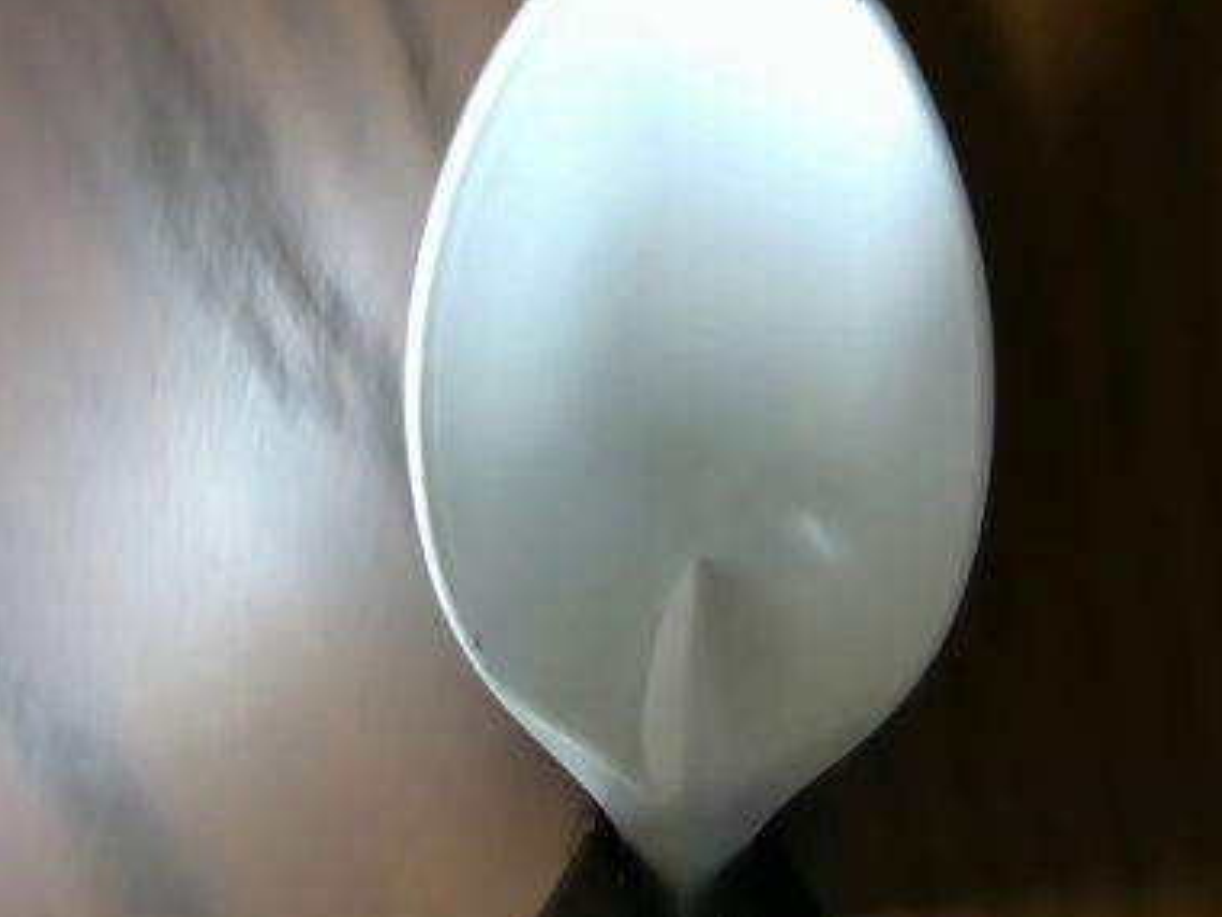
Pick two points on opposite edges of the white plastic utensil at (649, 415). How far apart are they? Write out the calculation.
Physical size ≈ 4.2 cm
Edge pixels: (406, 415), (988, 415)
Apparent size = 988 - 406 = 582 px
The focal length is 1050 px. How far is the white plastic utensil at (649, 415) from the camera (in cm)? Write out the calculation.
Depth = focal length * physical size / apparent size = 1050 * 4.2 / 582 = 7.6 cm
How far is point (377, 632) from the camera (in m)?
0.09
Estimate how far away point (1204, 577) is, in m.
0.08
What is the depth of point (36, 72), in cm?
6.9
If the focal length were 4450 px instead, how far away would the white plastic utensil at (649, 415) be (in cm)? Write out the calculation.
Depth = focal length * physical size / apparent size = 4450 * 4.2 / 582 = 32.1 cm
